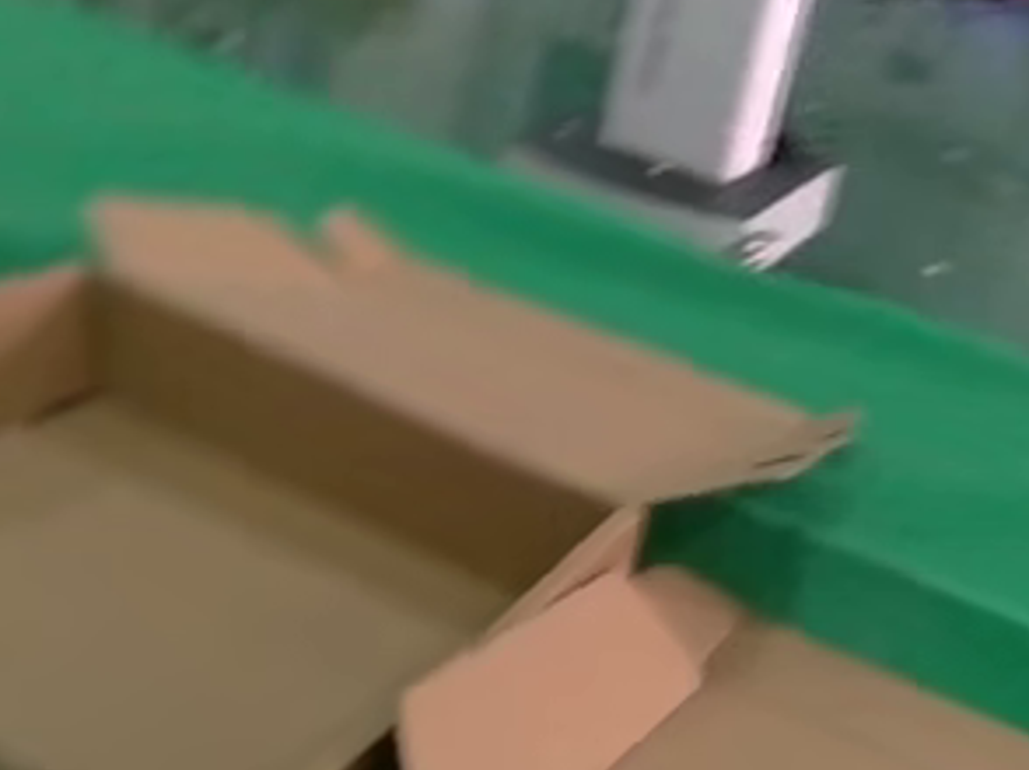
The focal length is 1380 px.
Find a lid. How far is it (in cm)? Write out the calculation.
Location: (579, 407)
Opposite edges: (102, 205), (773, 479)
Size in pixels = √((773 - 102)² + (479 - 205)²) = 725 px
True size ≈ 30.3 cm
Distance from the camera = focal length × true size / size in pixels = 1380 × 30.3 / 725 = 57.7 cm
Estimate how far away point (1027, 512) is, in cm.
61.2
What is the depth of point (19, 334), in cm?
49.8
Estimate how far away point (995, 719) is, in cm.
48.3
